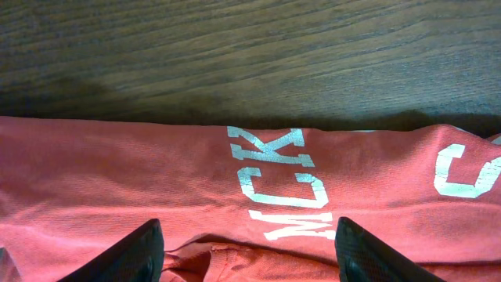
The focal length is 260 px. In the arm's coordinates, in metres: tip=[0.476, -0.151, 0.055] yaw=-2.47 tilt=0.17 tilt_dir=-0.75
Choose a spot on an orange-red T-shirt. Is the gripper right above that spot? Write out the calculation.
Orange-red T-shirt: pixel (247, 192)
Going straight down, the gripper lands at: (251, 195)
Gap right in the image ≈ -0.002 m
Gap up in the image ≈ 0.002 m
Image right, in the arm's axes = (cos(yaw), sin(yaw)) = (cos(-2.47), sin(-2.47)) = (-0.783, -0.622)
Image up, in the arm's axes = (-sin(yaw), cos(yaw)) = (0.622, -0.783)
Move = gap right * image right + gap up * image up = -0.002 * (-0.783, -0.622) + 0.002 * (0.622, -0.783) = (0.003, 0.000) m
New position = tip + move = (0.476, -0.151) + (0.003, 0.000) = (0.479, -0.151) m
Distance to move = sqrt(0.003^2 + 0.000^2) = 0.003 m
Lined up (within 0.02 m)? 0.003 < 0.02, so yes
